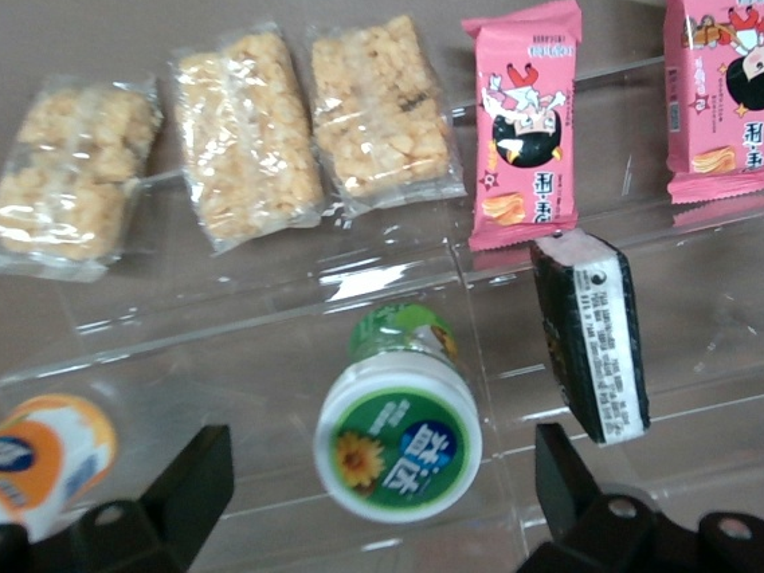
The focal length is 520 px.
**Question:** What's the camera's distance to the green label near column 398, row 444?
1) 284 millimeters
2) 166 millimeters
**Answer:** 2

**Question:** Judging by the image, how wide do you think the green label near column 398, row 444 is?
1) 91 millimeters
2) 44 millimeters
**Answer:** 2

